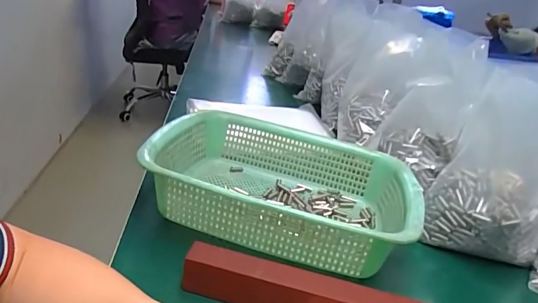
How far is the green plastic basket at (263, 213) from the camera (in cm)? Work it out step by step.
Opposite edges: (138, 150), (422, 231)
Real size: about 35.8 cm
Size in the image = sqrt((422 - 138)^2 + (231 - 150)^2) = 295 px
Focal length: about 410 px
Distance = focal length * real size / size in the image = 410 * 35.8 / 295 = 49.8 cm
